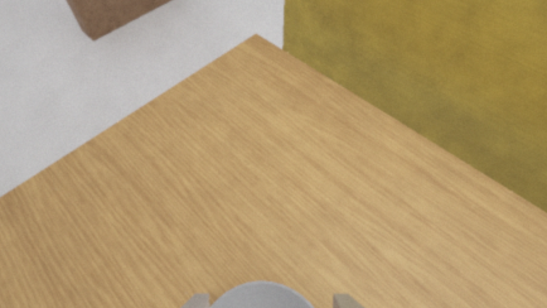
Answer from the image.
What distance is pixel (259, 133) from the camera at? Around 596 mm.
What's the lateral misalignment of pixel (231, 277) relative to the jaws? From here, 36 mm to the left.
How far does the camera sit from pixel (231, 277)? 459 mm, roughly.
